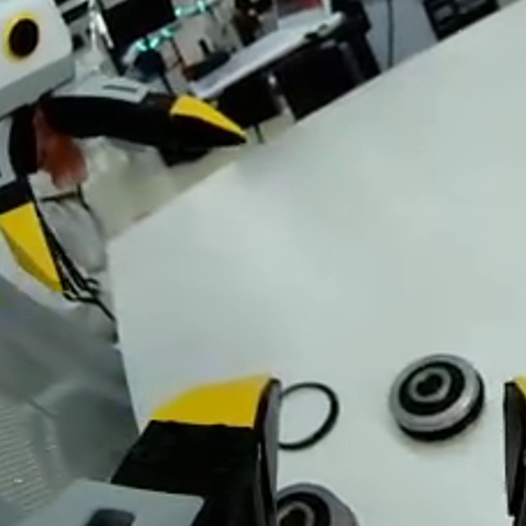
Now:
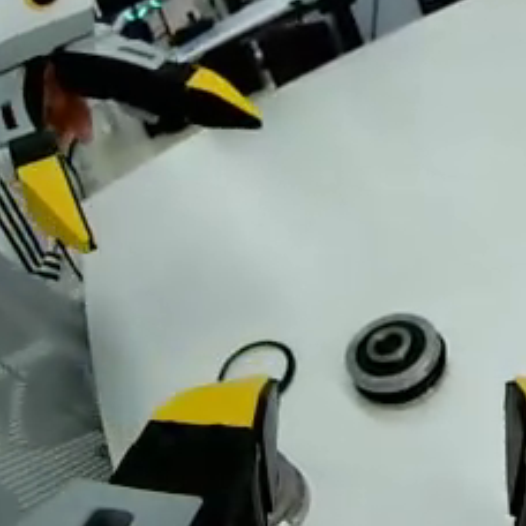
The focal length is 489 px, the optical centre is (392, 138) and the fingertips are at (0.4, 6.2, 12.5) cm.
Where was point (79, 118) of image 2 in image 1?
[72, 159]
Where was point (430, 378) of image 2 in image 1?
[470, 416]
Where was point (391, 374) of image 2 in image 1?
[432, 414]
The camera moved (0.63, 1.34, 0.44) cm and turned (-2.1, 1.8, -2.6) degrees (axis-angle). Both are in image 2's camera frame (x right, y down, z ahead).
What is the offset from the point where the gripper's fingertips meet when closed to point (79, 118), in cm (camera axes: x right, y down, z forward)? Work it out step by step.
Match in image 1: (72, 159)
Lens distortion: too large to triangulate
Estimated depth ≈ 27.0 cm
Right of the camera ≈ -20.3 cm
Down from the camera ≈ -1.3 cm
From the fingertips = (right, down, depth) − fingertips = (-20.3, -1.3, 27.0) − (0.4, 6.2, 12.5) = (-20.7, -7.5, 14.5) cm
Would closing now pinch that exact spot? no
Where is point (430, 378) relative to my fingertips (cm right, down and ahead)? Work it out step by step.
Match in image 1: (470, 416)
Lens distortion: too large to triangulate
Estimated depth ≈ 18.0 cm
Right of the camera ≈ 1.5 cm
Down from the camera ≈ 9.7 cm
From the fingertips = (right, down, depth) − fingertips = (1.5, 9.7, 18.0) − (0.4, 6.2, 12.5) = (1.1, 3.5, 5.5) cm
Would closing now pinch that exact spot? no
